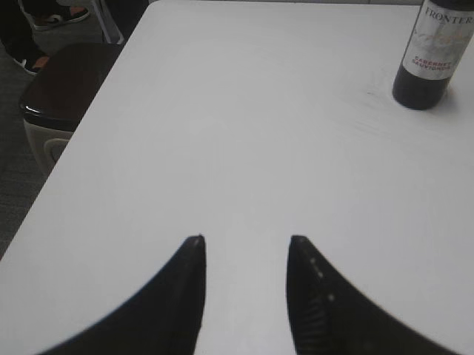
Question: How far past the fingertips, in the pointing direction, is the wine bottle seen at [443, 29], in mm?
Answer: Looks like 295 millimetres.

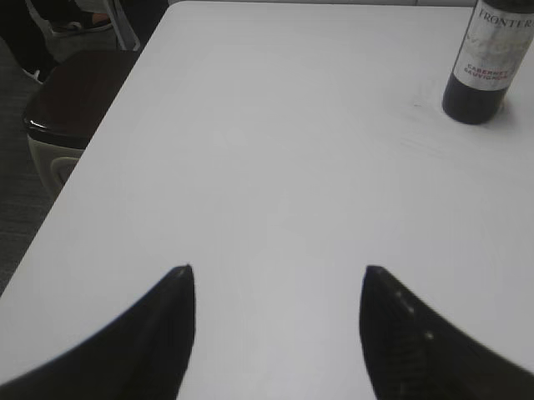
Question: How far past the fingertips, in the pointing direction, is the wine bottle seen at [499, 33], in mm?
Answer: Looks like 296 millimetres.

